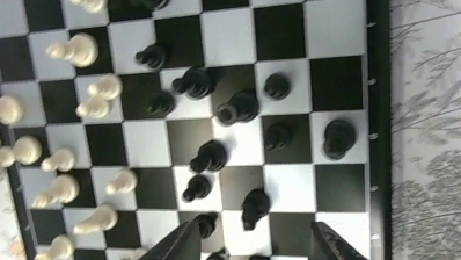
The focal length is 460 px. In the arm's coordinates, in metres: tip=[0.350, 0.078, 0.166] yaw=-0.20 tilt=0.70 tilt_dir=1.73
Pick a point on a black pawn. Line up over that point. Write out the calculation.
Black pawn: pixel (339, 135)
Spot straight below the gripper: (316, 158)
Offset right in the picture ≈ 0.015 m
Offset up in the picture ≈ 0.016 m
Picture right, in the arm's axes = (cos(yaw), sin(yaw)) = (cos(-0.20), sin(-0.20)) = (0.980, -0.199)
Picture up, in the arm's axes = (-sin(yaw), cos(yaw)) = (0.199, 0.980)
Move = offset right × picture right + offset up × picture up = 0.015 × (0.980, -0.199) + 0.016 × (0.199, 0.980) = (0.018, 0.013) m
New position = tip + move = (0.350, 0.078) + (0.018, 0.013) = (0.368, 0.091) m
Distance to move = √(0.018² + 0.013²) = 0.022 m
Lined up before moving (within 0.02 m)? 0.022 ≥ 0.02, so no
